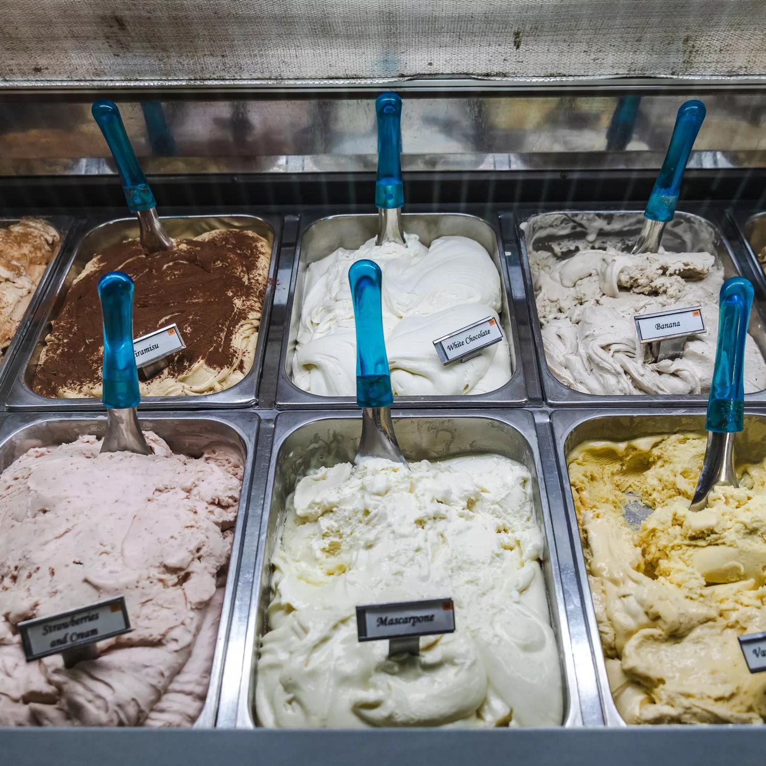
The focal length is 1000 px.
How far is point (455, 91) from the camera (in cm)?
97.9
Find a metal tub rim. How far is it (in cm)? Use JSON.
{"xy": [553, 589], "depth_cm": 76.0}
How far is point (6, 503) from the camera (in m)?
0.811
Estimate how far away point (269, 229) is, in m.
1.094
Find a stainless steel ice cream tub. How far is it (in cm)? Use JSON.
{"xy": [415, 444], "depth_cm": 89.6}
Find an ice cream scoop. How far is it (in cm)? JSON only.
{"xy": [725, 391], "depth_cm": 78.1}
